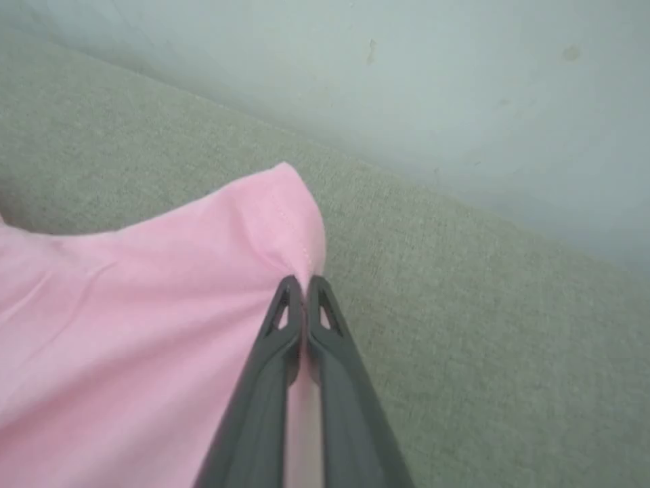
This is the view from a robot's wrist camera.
By how much does the camera's distance to pixel (368, 209) exceed its distance to pixel (171, 390) in metres? Round it. Leave out the unit.
0.09
Which would the camera see as farther away: the garment at (76, 304) or pixel (157, 25)?
pixel (157, 25)
How far from the camera would you say pixel (510, 413) is in metres? Round it. Leave out the unit.
0.14
